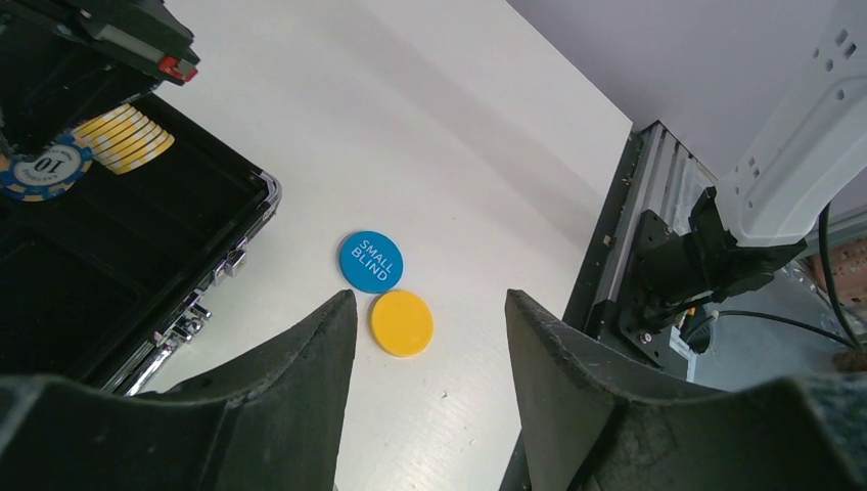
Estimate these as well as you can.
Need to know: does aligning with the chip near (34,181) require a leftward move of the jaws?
yes

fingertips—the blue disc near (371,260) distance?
Close to 7.5 in.

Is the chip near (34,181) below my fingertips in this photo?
No.

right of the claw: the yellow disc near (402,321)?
no

